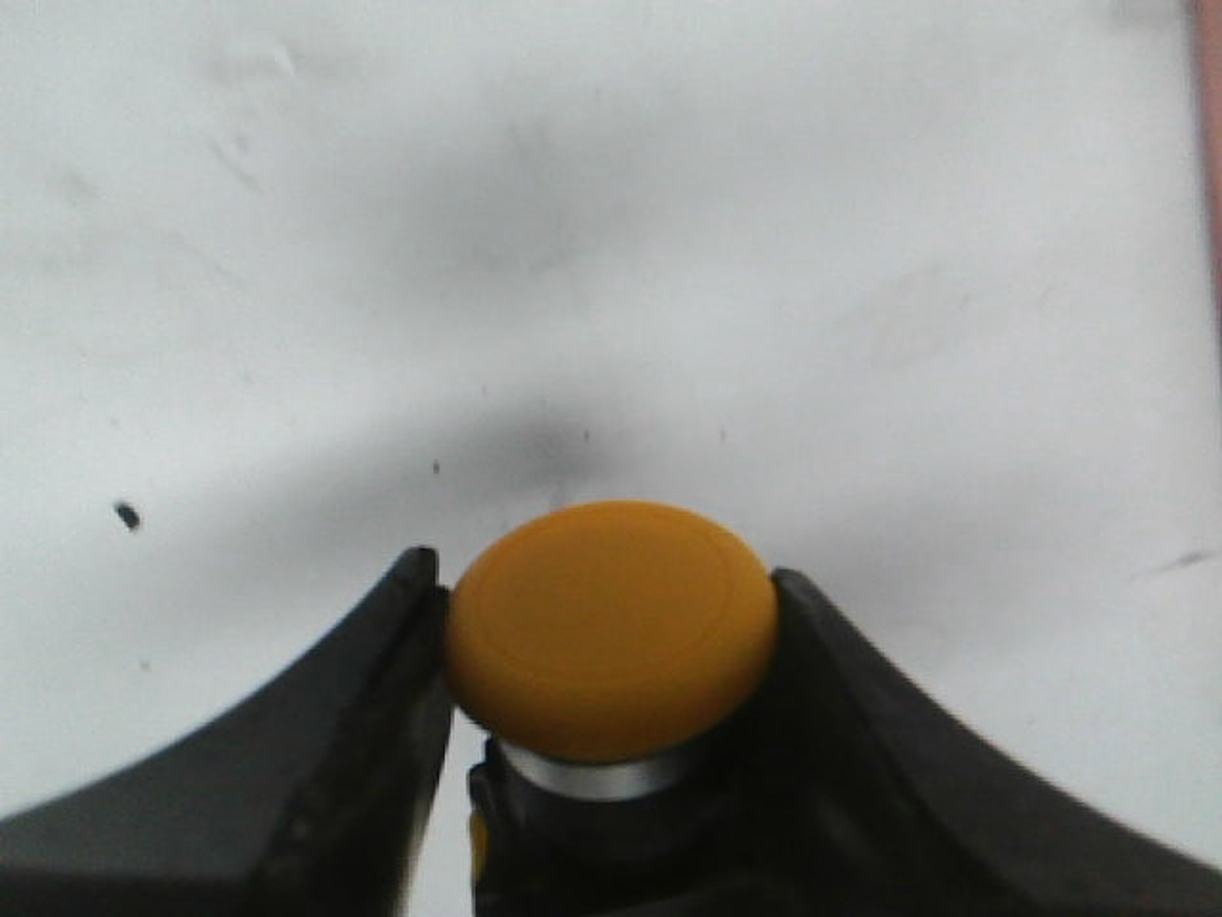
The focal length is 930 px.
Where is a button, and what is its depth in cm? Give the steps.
Pixel: (613, 629)
Endpoints: (447, 631), (776, 631)
Size in pixels = 776 − 447 = 329 px
Physical size ≈ 3.8 cm
Depth = focal length × physical size / size in pixels = 930 × 3.8 / 329 = 10.7 cm
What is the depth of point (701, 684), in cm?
10.0
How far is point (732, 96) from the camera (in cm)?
19.3
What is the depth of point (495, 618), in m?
0.108
